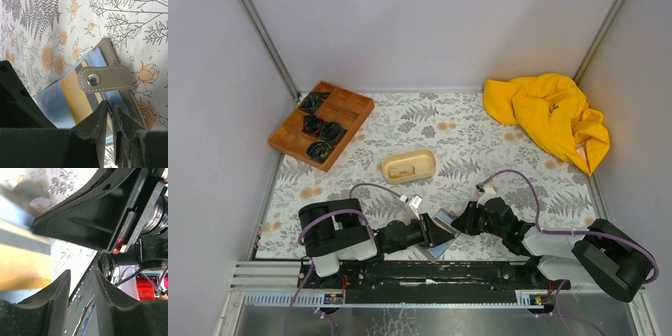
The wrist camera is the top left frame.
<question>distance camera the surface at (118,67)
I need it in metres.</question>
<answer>0.133 metres</answer>
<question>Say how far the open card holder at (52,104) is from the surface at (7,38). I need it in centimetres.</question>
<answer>27.9 centimetres</answer>
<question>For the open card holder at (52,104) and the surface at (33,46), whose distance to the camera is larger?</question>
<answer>the surface at (33,46)</answer>
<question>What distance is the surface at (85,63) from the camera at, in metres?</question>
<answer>0.168 metres</answer>
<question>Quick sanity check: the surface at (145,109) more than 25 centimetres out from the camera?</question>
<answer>nope</answer>
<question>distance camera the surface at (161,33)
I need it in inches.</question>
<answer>4.4 inches</answer>
